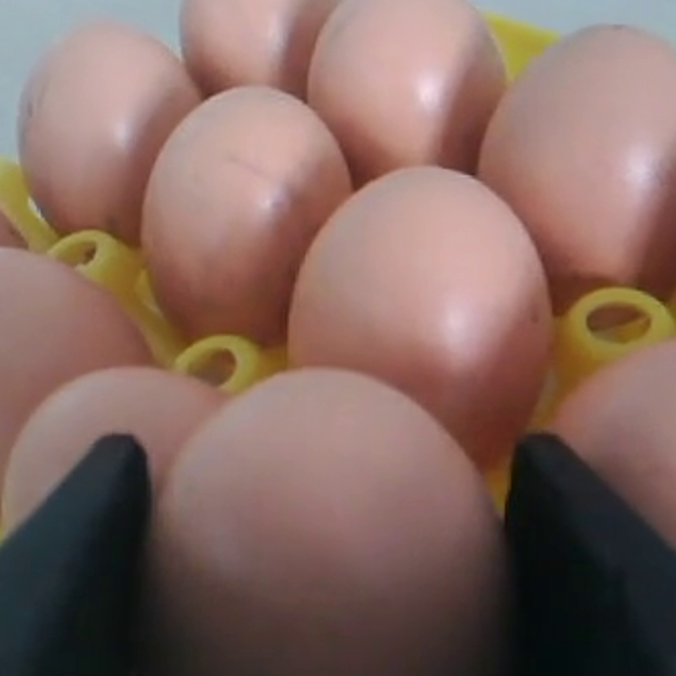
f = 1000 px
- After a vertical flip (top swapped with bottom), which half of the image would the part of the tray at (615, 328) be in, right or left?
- Right
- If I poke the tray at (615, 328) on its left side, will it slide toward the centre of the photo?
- No
